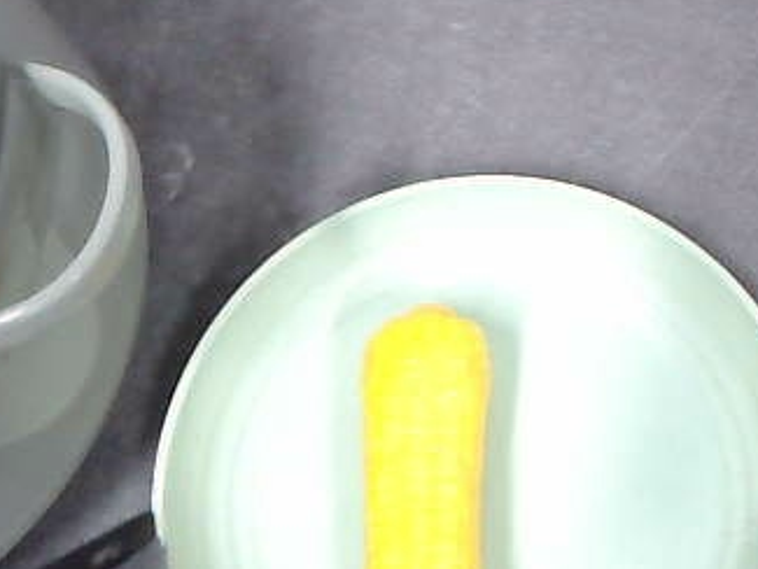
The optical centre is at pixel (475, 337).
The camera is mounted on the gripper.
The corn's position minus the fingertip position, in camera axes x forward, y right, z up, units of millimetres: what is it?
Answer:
166, -14, -31
